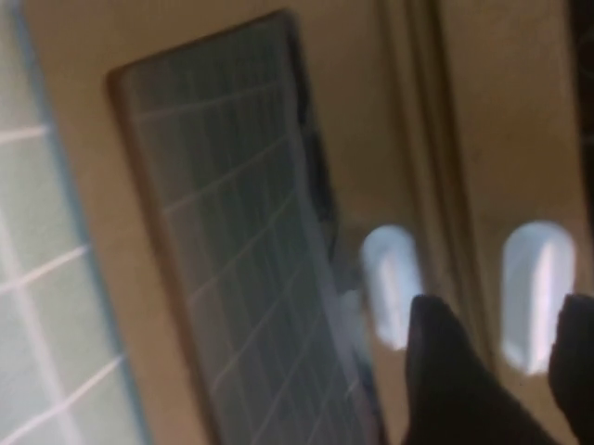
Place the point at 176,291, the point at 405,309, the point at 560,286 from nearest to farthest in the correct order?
the point at 560,286
the point at 405,309
the point at 176,291

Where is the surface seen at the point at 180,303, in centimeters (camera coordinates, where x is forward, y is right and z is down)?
(21.7, -4.2, 2.9)

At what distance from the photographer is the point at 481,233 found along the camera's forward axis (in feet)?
0.525

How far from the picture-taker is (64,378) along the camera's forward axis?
214 mm

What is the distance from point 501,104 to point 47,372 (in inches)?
7.04

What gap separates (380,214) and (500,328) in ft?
0.157

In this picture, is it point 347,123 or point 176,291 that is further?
point 176,291

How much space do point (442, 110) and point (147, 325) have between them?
0.141m

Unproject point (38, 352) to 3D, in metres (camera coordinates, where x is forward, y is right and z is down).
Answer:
(0.206, -0.092, 0.045)

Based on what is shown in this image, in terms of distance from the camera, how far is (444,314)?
10.2 centimetres

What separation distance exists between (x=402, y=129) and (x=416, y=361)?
0.096 m

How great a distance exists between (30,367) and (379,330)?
12.5 centimetres

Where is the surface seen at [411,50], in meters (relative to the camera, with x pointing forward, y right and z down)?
(0.157, 0.034, -0.050)

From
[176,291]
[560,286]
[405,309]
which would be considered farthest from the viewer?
[176,291]

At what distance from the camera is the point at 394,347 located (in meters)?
0.180

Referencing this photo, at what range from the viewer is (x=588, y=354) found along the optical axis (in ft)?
0.340

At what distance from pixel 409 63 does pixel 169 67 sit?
0.088m

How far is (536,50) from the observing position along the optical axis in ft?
0.464

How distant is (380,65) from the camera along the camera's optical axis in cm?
16.2

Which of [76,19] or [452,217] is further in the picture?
[76,19]

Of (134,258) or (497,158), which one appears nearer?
(497,158)

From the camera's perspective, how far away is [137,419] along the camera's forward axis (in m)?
0.242

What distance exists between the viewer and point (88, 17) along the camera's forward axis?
7.89 inches
